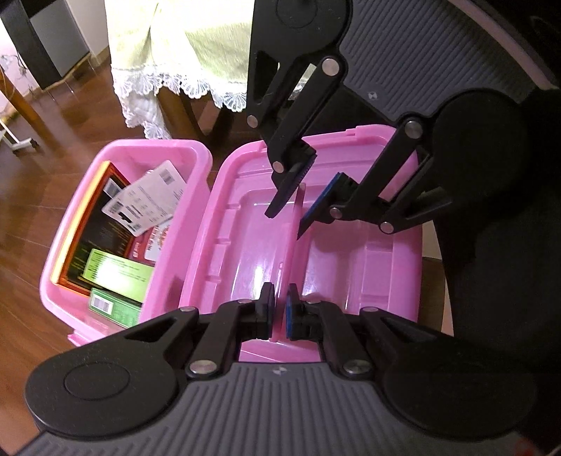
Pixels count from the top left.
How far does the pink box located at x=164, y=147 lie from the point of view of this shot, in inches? 10.5 in
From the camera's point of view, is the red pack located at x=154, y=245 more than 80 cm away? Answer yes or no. No
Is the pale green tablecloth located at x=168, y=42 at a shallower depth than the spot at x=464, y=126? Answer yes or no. No
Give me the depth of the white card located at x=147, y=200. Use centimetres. 31.7 cm
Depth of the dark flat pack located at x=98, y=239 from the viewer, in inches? 11.5 in
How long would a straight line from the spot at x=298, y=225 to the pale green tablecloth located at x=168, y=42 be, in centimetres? 37.6 cm
